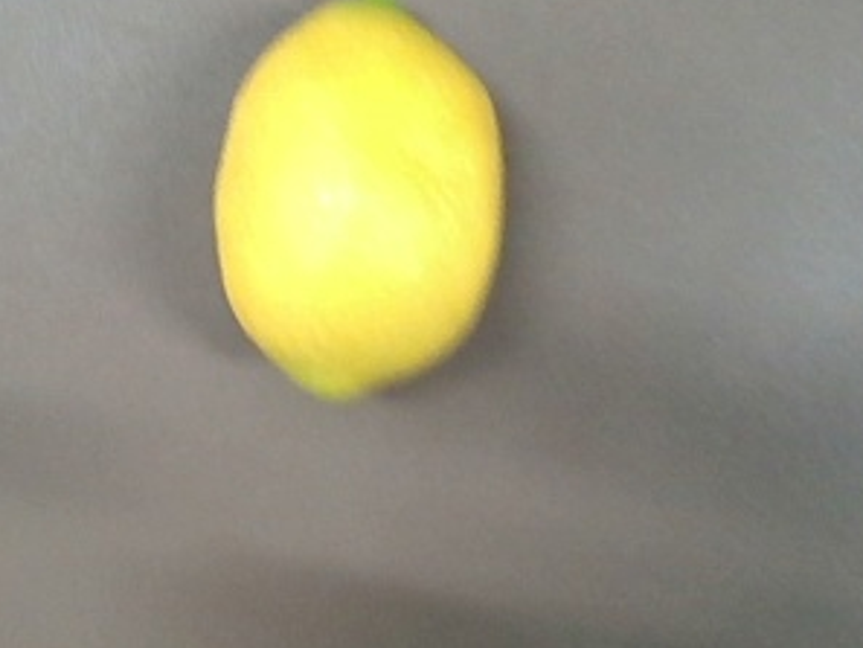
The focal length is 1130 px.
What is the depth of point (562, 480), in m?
0.30
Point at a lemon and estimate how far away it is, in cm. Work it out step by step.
Pixel: (355, 201)
Edges: (238, 321), (479, 81)
Size in the image = √((479 − 238)² + (321 − 81)²) = 340 px
True size ≈ 7.3 cm
Depth = focal length × true size / size in the image = 1130 × 7.3 / 340 = 24.3 cm
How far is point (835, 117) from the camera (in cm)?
28.3
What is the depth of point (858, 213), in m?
0.29
